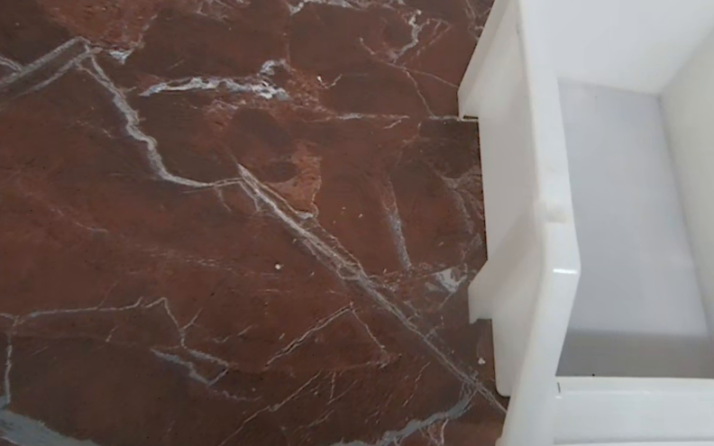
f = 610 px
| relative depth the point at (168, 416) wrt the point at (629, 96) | -8.2 cm |
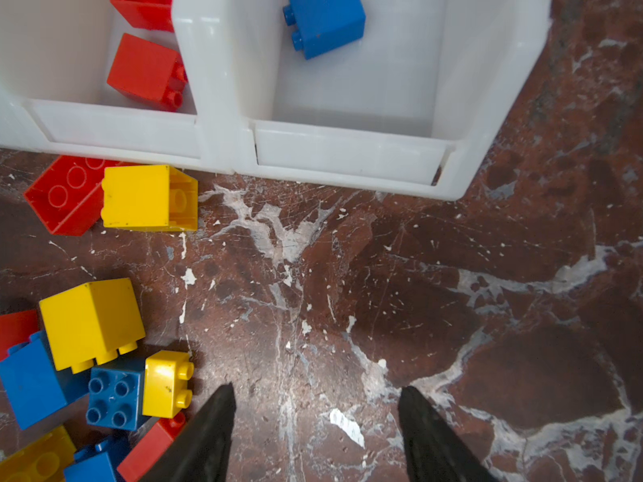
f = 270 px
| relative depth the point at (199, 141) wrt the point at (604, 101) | -3.0 cm |
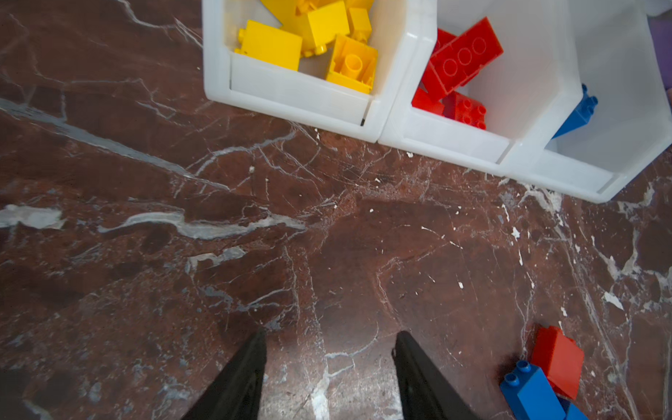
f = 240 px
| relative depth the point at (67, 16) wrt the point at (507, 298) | -6.2 cm |
